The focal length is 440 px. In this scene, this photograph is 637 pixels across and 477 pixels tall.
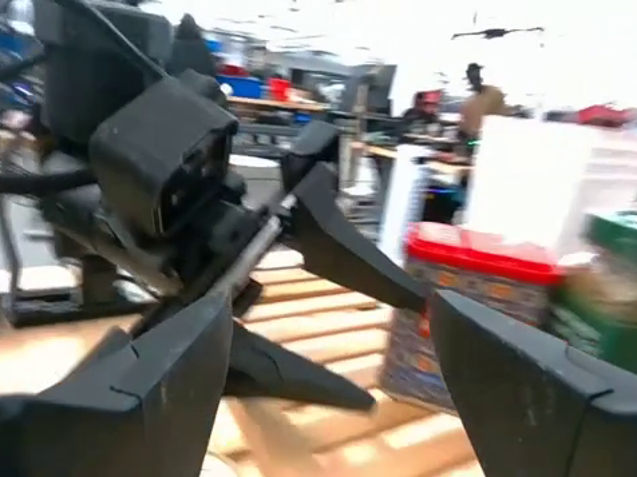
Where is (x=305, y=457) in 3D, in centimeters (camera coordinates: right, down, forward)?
(-0.5, 8.7, 16.9)

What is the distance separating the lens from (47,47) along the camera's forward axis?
0.193 metres

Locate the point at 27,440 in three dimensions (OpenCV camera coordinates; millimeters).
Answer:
(-24, 17, 34)

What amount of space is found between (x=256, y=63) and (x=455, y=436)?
4770mm

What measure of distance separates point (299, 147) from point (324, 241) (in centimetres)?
5.5

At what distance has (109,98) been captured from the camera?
0.660ft

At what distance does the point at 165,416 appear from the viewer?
6.4 cm

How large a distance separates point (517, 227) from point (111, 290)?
3.208 feet

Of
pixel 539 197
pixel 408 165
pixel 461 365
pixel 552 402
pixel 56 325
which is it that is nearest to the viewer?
pixel 552 402

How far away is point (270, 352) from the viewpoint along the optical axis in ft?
0.539

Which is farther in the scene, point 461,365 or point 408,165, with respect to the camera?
point 408,165

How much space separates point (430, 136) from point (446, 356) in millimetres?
3493

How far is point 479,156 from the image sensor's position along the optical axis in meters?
1.177

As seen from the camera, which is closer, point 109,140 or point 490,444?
point 490,444

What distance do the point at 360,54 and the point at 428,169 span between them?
2552 mm

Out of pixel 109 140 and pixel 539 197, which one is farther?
pixel 539 197

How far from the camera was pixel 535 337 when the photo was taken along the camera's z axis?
0.079 metres

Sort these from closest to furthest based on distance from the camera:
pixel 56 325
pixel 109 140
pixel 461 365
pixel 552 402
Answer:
pixel 552 402
pixel 461 365
pixel 109 140
pixel 56 325

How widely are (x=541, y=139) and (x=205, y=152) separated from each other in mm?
1052

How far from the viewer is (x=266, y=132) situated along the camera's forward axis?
14.600 feet

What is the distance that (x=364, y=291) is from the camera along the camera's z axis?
8.33 inches

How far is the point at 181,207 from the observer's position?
0.575 ft

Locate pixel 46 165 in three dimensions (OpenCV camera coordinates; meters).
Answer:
(-0.146, -0.039, 0.220)
